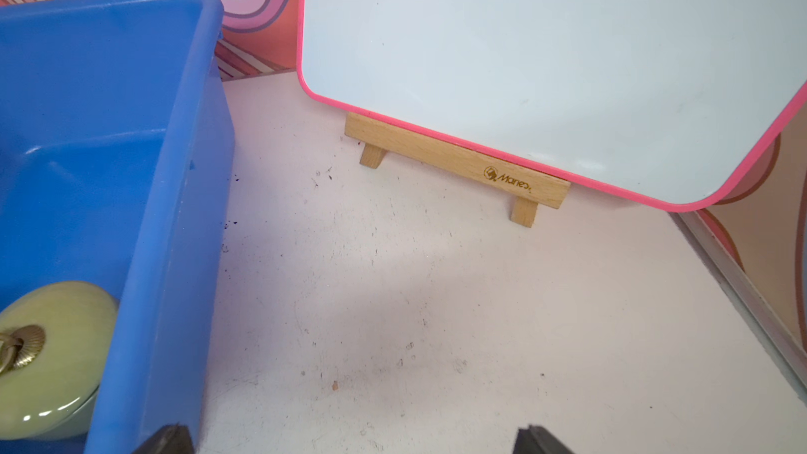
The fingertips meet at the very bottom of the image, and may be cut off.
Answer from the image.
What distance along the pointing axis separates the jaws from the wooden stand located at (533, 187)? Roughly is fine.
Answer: Still 20 centimetres.
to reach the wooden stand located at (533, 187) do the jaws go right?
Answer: Yes
